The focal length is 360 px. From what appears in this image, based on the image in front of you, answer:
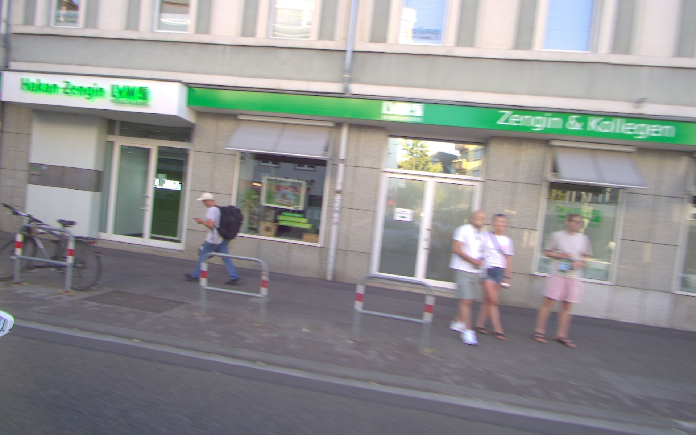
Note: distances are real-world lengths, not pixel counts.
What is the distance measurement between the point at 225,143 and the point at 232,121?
476 millimetres

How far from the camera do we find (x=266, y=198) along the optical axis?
27.9ft

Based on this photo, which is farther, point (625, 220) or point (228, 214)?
point (625, 220)

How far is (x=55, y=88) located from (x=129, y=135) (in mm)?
1925

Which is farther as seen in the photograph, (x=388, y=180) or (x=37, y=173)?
(x=37, y=173)

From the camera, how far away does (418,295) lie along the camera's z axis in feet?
23.5

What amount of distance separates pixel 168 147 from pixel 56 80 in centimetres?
252

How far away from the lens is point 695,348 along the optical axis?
5.67 metres

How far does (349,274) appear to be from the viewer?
301 inches

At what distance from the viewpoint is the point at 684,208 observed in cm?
672

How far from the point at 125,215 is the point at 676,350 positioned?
1214 centimetres

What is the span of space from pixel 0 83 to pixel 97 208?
3.27 metres

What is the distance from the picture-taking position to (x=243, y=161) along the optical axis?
832 centimetres

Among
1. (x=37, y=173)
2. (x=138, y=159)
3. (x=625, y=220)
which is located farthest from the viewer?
(x=138, y=159)

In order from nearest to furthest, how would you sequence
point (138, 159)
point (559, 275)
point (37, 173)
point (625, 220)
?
point (559, 275) → point (625, 220) → point (37, 173) → point (138, 159)

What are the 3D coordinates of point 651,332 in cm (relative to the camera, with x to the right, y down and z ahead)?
(537, 179, 635)

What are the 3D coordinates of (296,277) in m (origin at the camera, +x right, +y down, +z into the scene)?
(-1.12, 1.03, 7.60)

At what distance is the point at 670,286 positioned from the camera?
6.78 m

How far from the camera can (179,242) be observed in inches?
391

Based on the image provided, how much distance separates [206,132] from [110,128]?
2892 mm

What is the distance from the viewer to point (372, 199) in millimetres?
7565

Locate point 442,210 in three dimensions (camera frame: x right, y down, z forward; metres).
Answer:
(2.00, -0.34, 7.75)

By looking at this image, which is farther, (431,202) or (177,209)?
(177,209)
